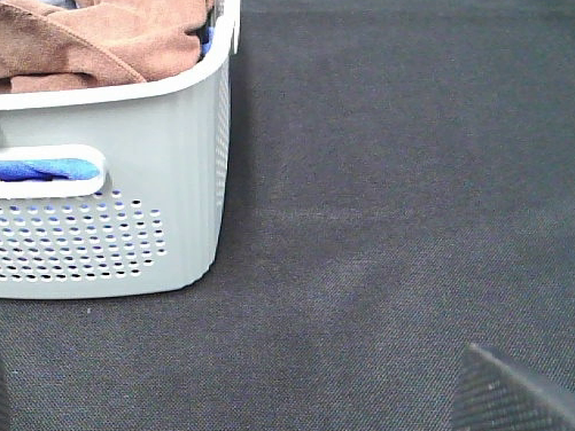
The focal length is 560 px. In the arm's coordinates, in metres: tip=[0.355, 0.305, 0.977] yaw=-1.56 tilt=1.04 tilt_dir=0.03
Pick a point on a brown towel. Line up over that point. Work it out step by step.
Brown towel: pixel (79, 41)
Where the gripper would land: below the image
Error right in the image ~ -0.116 m
Error up in the image ~ 0.334 m
Image right, in the arm's axes = (cos(yaw), sin(yaw)) = (cos(-1.56), sin(-1.56)) = (0.011, -1.000)
Image up, in the arm's axes = (-sin(yaw), cos(yaw)) = (1.000, 0.011)
Move = error right * image right + error up * image up = -0.116 * (0.011, -1.000) + 0.334 * (1.000, 0.011) = (0.333, 0.120) m
Goal = tip + move = (0.355, 0.305) + (0.333, 0.120) = (0.688, 0.425) m
Distance to move = sqrt(0.333**2 + 0.120**2) = 0.354 m
Lined up before the move (within 0.02 m)? 0.354 >= 0.02, so no
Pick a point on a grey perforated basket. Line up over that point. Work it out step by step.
Grey perforated basket: pixel (63, 235)
Where the gripper would land: below the image
Error right in the image ~ -0.107 m
Error up in the image ~ 0.173 m
Image right, in the arm's axes = (cos(yaw), sin(yaw)) = (cos(-1.56), sin(-1.56)) = (0.011, -1.000)
Image up, in the arm's axes = (-sin(yaw), cos(yaw)) = (1.000, 0.011)
Move = error right * image right + error up * image up = -0.107 * (0.011, -1.000) + 0.173 * (1.000, 0.011) = (0.172, 0.109) m
Goal = tip + move = (0.355, 0.305) + (0.172, 0.109) = (0.527, 0.414) m
Distance to move = sqrt(0.172**2 + 0.109**2) = 0.204 m
Lined up before the move (within 0.02 m)? 0.204 >= 0.02, so no
